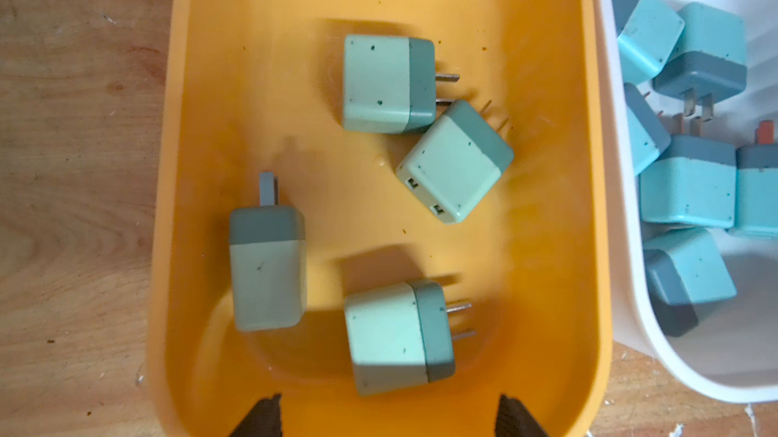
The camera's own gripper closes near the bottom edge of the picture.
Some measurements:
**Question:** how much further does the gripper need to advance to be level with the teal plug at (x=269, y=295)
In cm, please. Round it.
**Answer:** 5 centimeters in the pointing direction.

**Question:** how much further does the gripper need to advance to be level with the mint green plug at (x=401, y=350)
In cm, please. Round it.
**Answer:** 6 centimeters in the pointing direction.

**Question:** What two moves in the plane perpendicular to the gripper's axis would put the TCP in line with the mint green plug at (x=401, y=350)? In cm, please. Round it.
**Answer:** Move 1 centimeter to the right and 4 centimeters down.

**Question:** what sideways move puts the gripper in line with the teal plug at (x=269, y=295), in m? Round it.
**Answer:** Probably 0.05 meters to the left.

